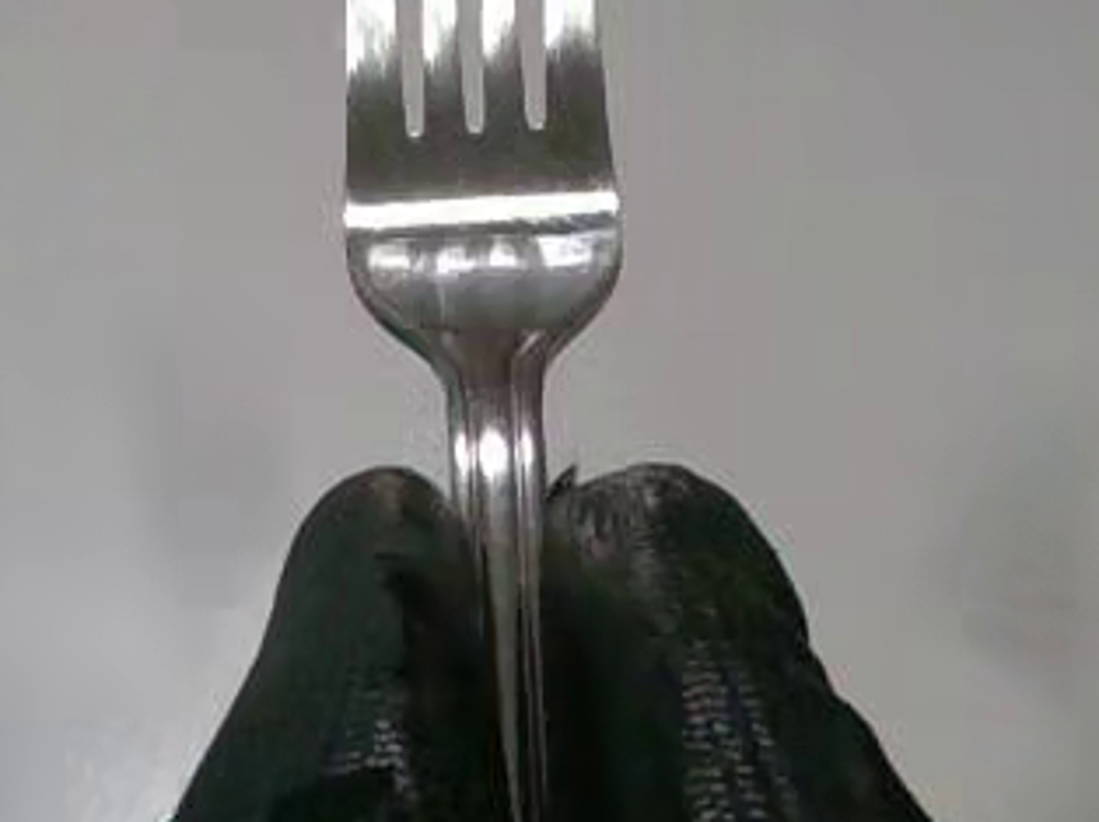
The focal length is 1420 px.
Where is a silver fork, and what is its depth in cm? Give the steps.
Pixel: (484, 222)
Edge pixels: (378, 318), (605, 303)
Span in the image = √((605 - 378)² + (318 - 303)²) = 227 px
Actual span ≈ 1.9 cm
Depth = focal length × actual span / span in the image = 1420 × 1.9 / 227 = 11.9 cm
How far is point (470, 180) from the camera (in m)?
0.119
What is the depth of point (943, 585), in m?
0.235
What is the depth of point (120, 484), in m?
0.257
